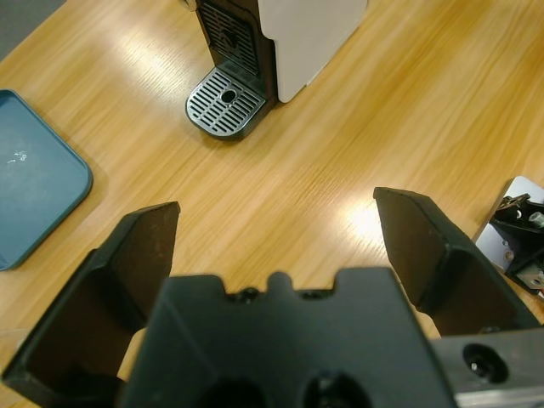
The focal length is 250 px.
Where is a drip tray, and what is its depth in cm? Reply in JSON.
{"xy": [222, 105], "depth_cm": 30.6}
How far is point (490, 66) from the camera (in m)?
0.329
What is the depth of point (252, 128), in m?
0.314
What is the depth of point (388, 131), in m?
0.315
